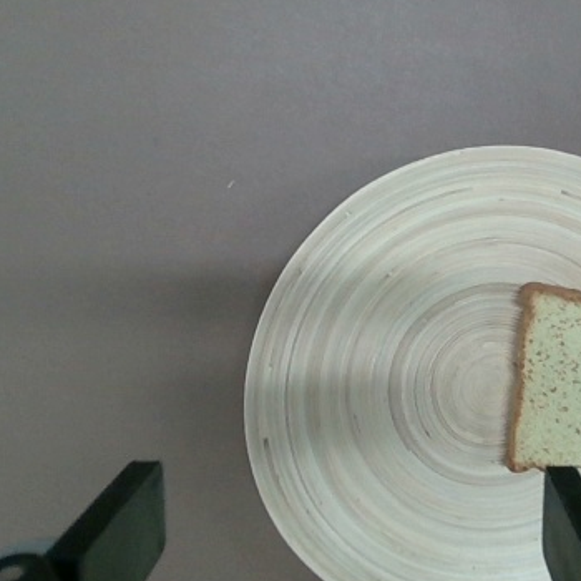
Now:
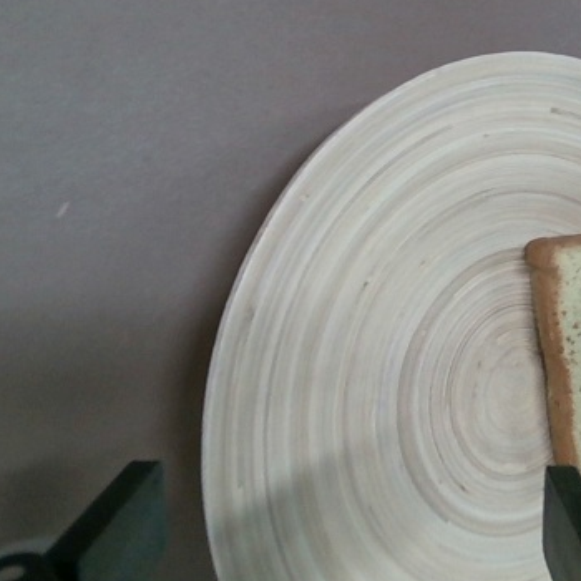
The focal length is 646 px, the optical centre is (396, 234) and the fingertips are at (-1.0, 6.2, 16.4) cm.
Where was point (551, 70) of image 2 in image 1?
[564, 164]
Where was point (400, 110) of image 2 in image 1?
[430, 171]
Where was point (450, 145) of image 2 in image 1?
[470, 200]
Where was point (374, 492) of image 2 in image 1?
[360, 407]
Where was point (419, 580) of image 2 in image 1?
[375, 475]
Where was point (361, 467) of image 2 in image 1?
[355, 388]
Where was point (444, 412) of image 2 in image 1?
[427, 378]
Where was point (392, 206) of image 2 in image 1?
[416, 231]
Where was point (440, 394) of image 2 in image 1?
[427, 365]
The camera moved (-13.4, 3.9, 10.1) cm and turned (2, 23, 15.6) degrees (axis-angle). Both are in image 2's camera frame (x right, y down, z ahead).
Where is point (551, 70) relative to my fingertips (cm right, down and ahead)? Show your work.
Same point in image 1: (564, 164)
Lens distortion: small
Corrected for the turn = (564, 164) rotated by (-2, -23, -15.6) degrees = (282, 181)
Parallax in x = 282 − 551 = -269 px
Pixels from centre = 282 − 396 = -114 px
Depth = (focal length × move right − pixels from centre × move ahead) ÷ parallax = (646 × (-13.4) − (-114) × 10.1) ÷ (-269) = (-8656.4 − (-1151.4)) ÷ (-269) = -7505 ÷ (-269) = 27.9 cm
Right of the camera = (x − centre x) × depth ÷ focal length = (551 − 396) × 27.9 ÷ 646 = 6.7 cm
Down from the camera = (y − centre y) × depth ÷ focal length = (70 − 234) × 27.9 ÷ 646 = -7.1 cm
Offset = (right, down, depth) − fingertips = (6.7, -7.1, 27.9) − (-1.0, 6.2, 16.4) = (7.7, -13.3, 11.5) cm
Between the fingers? no
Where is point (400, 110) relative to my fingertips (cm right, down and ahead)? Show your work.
Same point in image 1: (430, 171)
Lens distortion: small
Corrected for the turn = (430, 171) rotated by (-2, -23, -15.6) degrees = (148, 220)
Parallax in x = 148 − 400 = -252 px
Pixels from centre = 148 − 396 = -248 px
Depth = (focal length × move right − pixels from centre × move ahead) ÷ parallax = (646 × (-13.4) − (-248) × 10.1) ÷ (-252) = (-8656.4 − (-2504.8)) ÷ (-252) = -6151.6 ÷ (-252) = 24.4 cm
Right of the camera = (x − centre x) × depth ÷ focal length = (400 − 396) × 24.4 ÷ 646 = 0.2 cm
Down from the camera = (y − centre y) × depth ÷ focal length = (110 − 234) × 24.4 ÷ 646 = -4.7 cm
Offset = (right, down, depth) − fingertips = (0.2, -4.7, 24.4) − (-1.0, 6.2, 16.4) = (1.2, -10.9, 8.0) cm
Between the fingers? no
